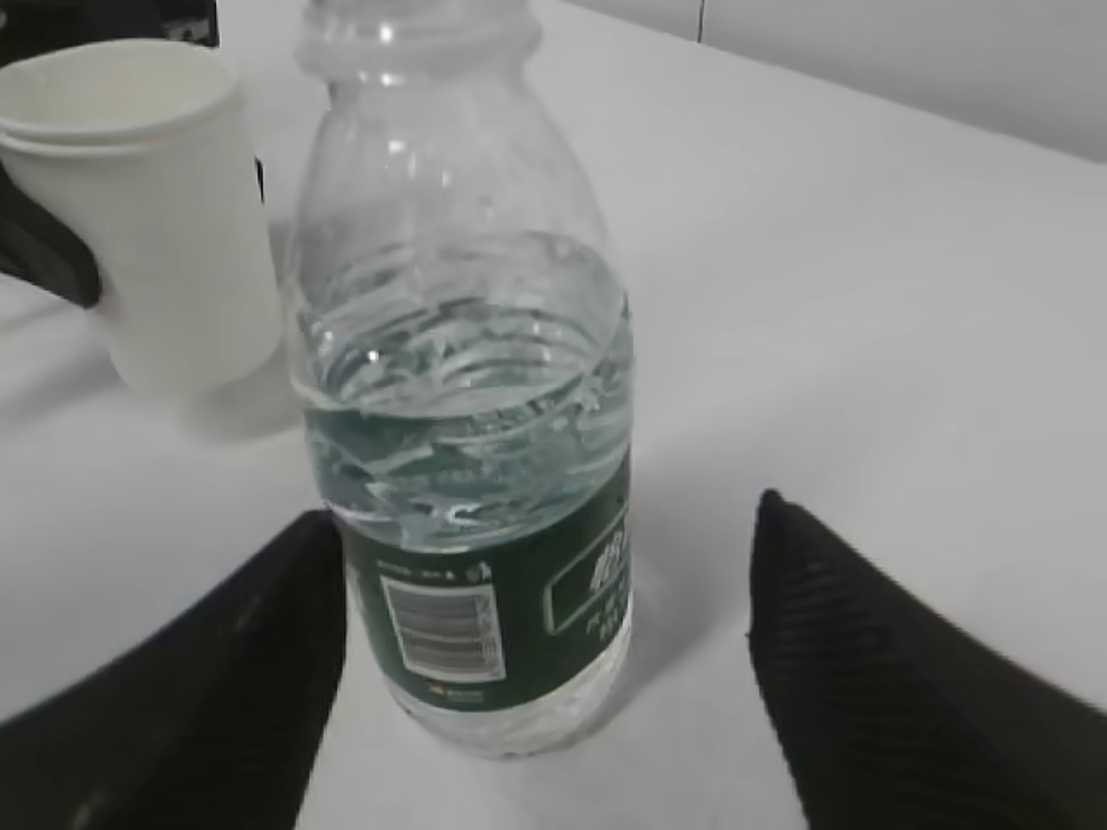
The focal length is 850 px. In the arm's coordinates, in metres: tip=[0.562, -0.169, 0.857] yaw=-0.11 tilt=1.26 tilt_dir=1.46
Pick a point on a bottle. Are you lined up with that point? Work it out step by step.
Bottle: at (467, 450)
Where the gripper would land if it went straight down: (540, 825)
Error right in the picture: about -0.014 m
Error up in the picture: about 0.024 m
Picture right, in the arm's axes = (cos(yaw), sin(yaw)) = (cos(-0.11), sin(-0.11)) = (0.994, -0.110)
Picture up, in the arm's axes = (-sin(yaw), cos(yaw)) = (0.110, 0.994)
Move = error right * picture right + error up * picture up = -0.014 * (0.994, -0.110) + 0.024 * (0.110, 0.994) = (-0.011, 0.025) m
New position = tip + move = (0.562, -0.169) + (-0.011, 0.025) = (0.551, -0.144) m
Distance to move = sqrt((-0.011)^2 + 0.025^2) = 0.027 m
Lined up (within 0.02 m)? 0.027 >= 0.02, so no
